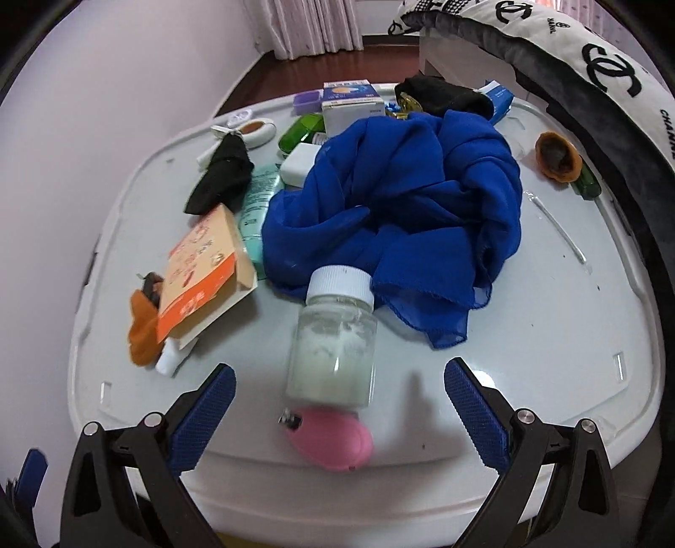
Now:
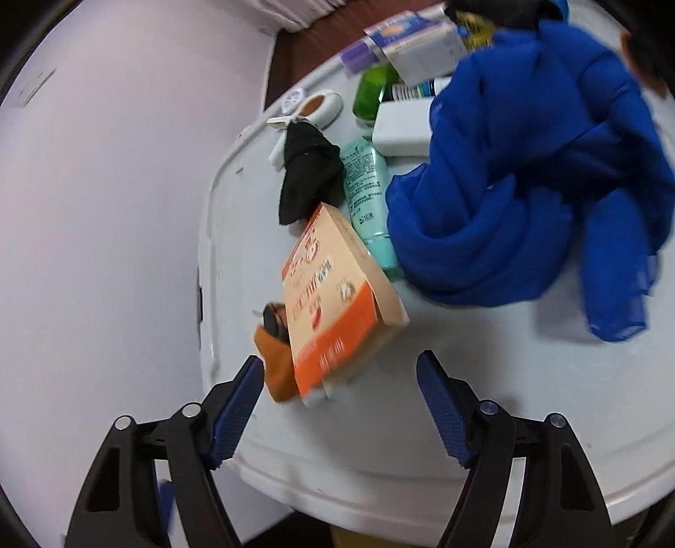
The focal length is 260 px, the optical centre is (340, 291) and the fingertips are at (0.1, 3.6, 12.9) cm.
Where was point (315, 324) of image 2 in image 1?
[186, 283]
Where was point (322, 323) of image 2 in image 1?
[191, 282]
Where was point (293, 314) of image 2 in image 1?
[170, 280]
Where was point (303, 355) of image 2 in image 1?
[169, 307]
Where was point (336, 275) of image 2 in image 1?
[213, 249]
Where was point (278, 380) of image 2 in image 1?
[140, 338]
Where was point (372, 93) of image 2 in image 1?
[300, 133]
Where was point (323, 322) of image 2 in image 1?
[192, 281]
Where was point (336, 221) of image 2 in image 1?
[228, 216]
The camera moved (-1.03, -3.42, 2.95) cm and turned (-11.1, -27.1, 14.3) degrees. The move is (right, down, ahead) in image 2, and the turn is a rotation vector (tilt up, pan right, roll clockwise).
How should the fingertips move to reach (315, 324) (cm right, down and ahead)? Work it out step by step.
Match in image 1: (186, 283)
Lens distortion: too large to triangulate
Estimated depth ~ 12.6 cm
Right of the camera = (x - centre x) * depth / focal length = (315 - 340) * 12.6 / 260 = -1.2 cm
Down from the camera = (y - centre y) * depth / focal length = (324 - 291) * 12.6 / 260 = 1.6 cm
Offset = (right, down, depth) - fingertips = (-1.2, 1.6, 12.6) - (0.1, 3.6, 12.9) = (-1.3, -2.0, -0.3) cm
Would closing now pinch that exact spot? no
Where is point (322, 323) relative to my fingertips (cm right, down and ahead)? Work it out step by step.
Match in image 1: (191, 282)
Lens distortion: large, but it mostly cancels out here
Without the rotation = (191, 282) rotated by (11.1, 27.1, -14.3) degrees = (322, 254)
Disparity in y = 254 - 323 = -69 px
Pixels from centre = 254 - 291 = -37 px
Depth = (focal length * move down - pixels from centre * move ahead) / disparity = (260 * (-3.42) - (-37) * 2.95) / (-69) = (-889.2 - (-109.15)) / (-69) = -780.05 / (-69) = 11.3 cm
Right of the camera = (x - centre x) * depth / focal length = (322 - 340) * 11.3 / 260 = -0.8 cm
Down from the camera = (y - centre y) * depth / focal length = (323 - 291) * 11.3 / 260 = 1.4 cm
Offset = (right, down, depth) - fingertips = (-0.8, 1.4, 11.3) - (0.1, 3.6, 12.9) = (-0.9, -2.2, -1.6) cm
Would closing now pinch that exact spot? no
